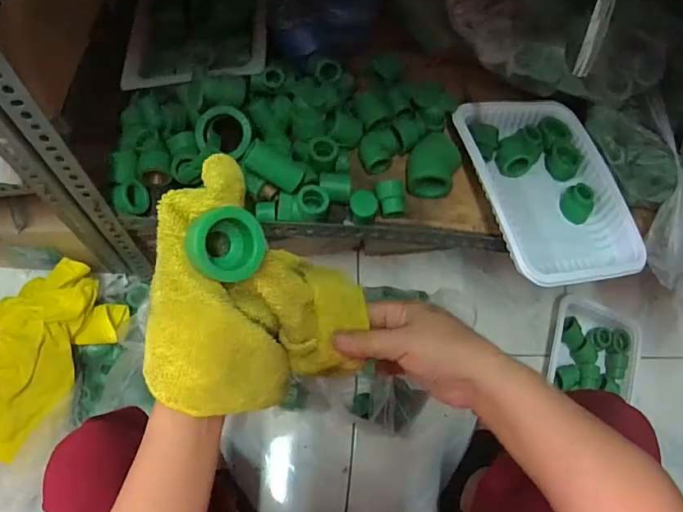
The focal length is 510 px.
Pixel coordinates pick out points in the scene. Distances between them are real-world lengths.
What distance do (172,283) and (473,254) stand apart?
74.2 cm

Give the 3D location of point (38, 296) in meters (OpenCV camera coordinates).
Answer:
(-0.485, 0.060, 0.709)

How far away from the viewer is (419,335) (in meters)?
0.364

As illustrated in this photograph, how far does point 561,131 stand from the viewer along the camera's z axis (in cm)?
67.2

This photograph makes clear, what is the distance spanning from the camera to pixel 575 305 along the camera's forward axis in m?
0.926

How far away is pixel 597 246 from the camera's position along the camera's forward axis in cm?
62.0

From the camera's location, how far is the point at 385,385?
2.526 feet

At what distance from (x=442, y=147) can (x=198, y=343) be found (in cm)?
44.6

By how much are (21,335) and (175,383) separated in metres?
0.511

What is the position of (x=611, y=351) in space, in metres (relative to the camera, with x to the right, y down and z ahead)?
(0.559, 0.164, 0.903)

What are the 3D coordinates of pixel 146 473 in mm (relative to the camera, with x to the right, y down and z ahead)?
(-128, 151, 305)

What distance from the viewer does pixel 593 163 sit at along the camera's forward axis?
2.129 feet

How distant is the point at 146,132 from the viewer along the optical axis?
60.4 cm

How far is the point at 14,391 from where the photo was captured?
662 millimetres

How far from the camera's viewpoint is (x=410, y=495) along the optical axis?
0.786 meters
